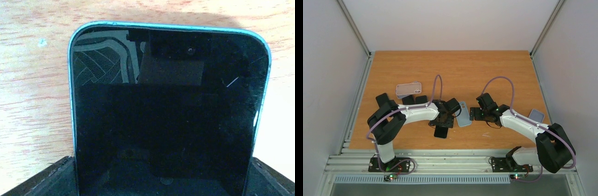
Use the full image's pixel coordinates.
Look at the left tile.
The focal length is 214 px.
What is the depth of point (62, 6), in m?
0.08
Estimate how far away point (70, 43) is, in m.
0.07
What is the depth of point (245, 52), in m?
0.08
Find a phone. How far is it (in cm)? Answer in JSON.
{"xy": [165, 128], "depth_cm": 8.3}
